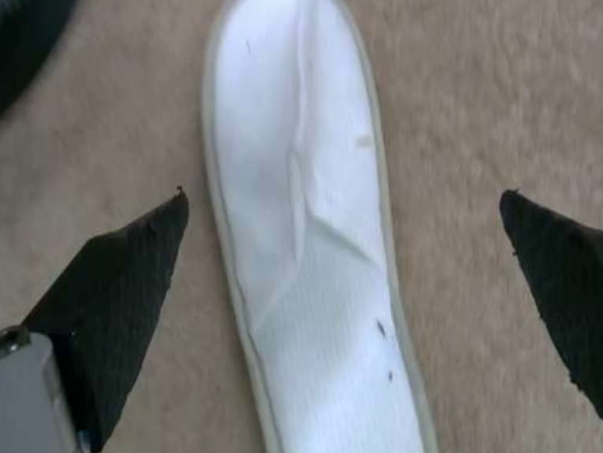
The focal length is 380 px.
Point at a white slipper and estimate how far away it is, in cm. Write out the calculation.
Pixel: (292, 119)
Endpoints: (220, 236), (390, 206)
Size in pixels = sqrt((390 - 220)^2 + (236 - 206)^2) = 173 px
True size ≈ 9.8 cm
Depth = focal length * true size / size in pixels = 380 * 9.8 / 173 = 21.5 cm
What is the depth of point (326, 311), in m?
0.191
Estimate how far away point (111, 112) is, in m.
0.226
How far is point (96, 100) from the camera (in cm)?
22.8
